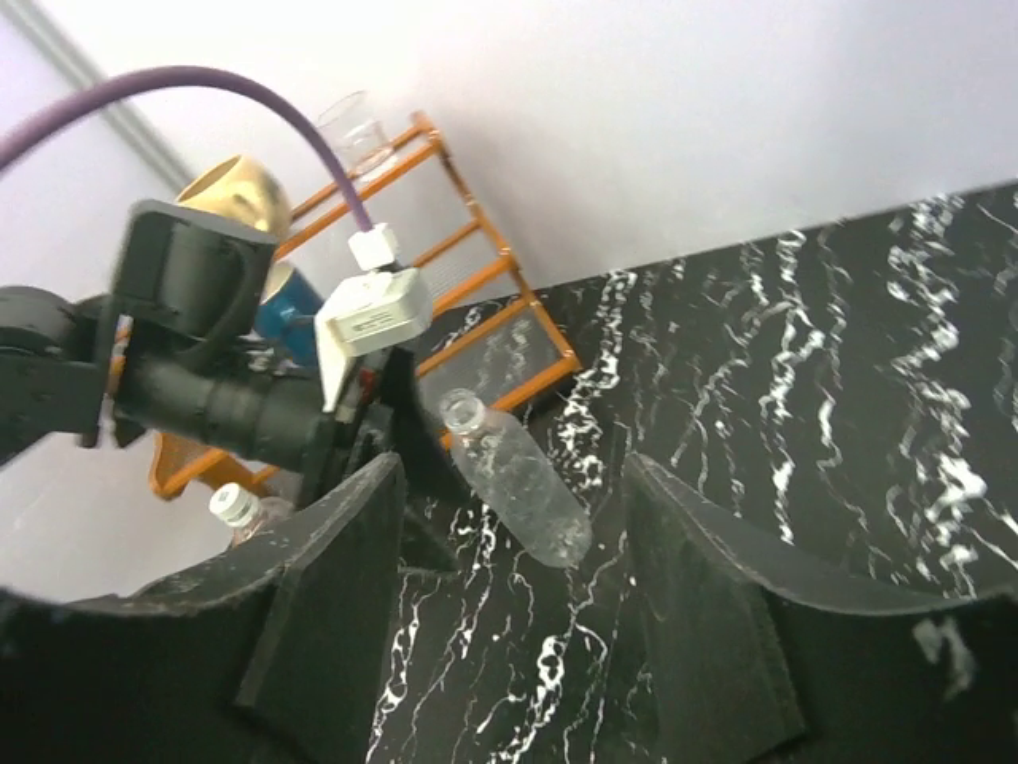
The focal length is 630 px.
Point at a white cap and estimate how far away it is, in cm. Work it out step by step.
Pixel: (231, 502)
Opposite edges: (216, 492), (250, 517)
Span in pixels = √((250 - 216)² + (517 - 492)²) = 42 px
Physical span ≈ 3.6 cm
Distance from the camera = focal length · physical span / span in pixels = 630 · 3.6 / 42 = 54.0 cm
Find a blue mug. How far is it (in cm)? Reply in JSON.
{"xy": [288, 309], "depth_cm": 64.5}
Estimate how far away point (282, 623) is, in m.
0.074
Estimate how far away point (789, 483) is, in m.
0.526
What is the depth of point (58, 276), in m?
0.772
